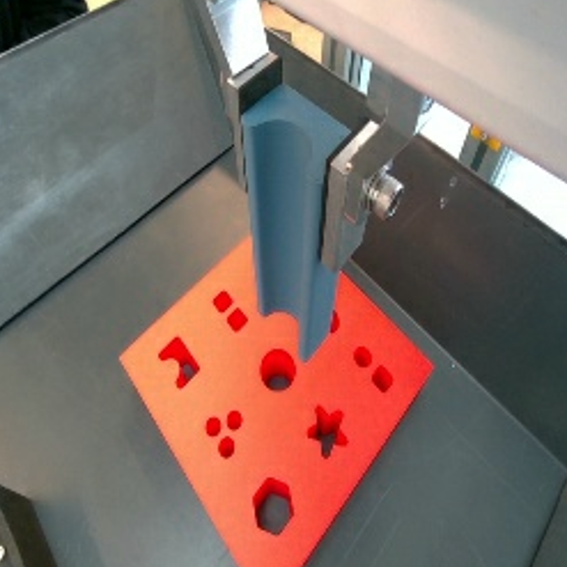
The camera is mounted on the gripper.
What's the range from the camera to point 40,464?
~14.2 inches

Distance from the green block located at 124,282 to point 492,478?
not in this picture

From this vantage point, how far off is the board located at 370,414?
~13.2 inches

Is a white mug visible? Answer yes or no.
no

